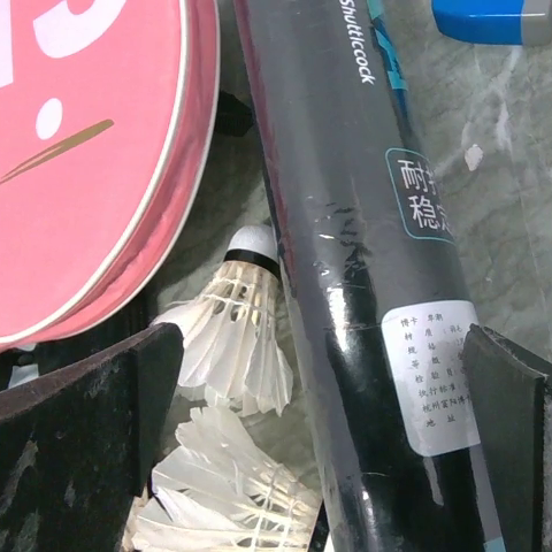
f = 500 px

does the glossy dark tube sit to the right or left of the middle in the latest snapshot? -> right
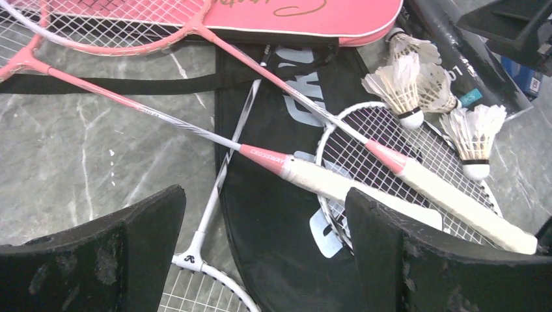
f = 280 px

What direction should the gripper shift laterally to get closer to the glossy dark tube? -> right
